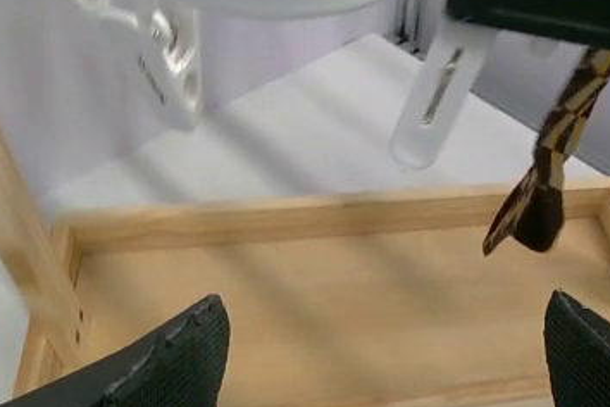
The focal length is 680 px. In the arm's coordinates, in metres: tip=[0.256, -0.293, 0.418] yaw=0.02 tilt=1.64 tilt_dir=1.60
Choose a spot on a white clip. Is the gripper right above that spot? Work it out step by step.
White clip: pixel (460, 45)
Where the gripper would land: below the image
Error right in the image: about 0.020 m
Error up in the image: about 0.077 m
Image right, in the arm's axes = (cos(yaw), sin(yaw)) = (cos(0.02), sin(0.02)) = (1.000, 0.020)
Image up, in the arm's axes = (-sin(yaw), cos(yaw)) = (-0.020, 1.000)
Move = error right * image right + error up * image up = 0.020 * (1.000, 0.020) + 0.077 * (-0.020, 1.000) = (0.018, 0.077) m
New position = tip + move = (0.256, -0.293) + (0.018, 0.077) = (0.274, -0.216) m
Distance to move = sqrt(0.018^2 + 0.077^2) = 0.079 m
Lined up (within 0.02 m)? 0.079 >= 0.02, so no
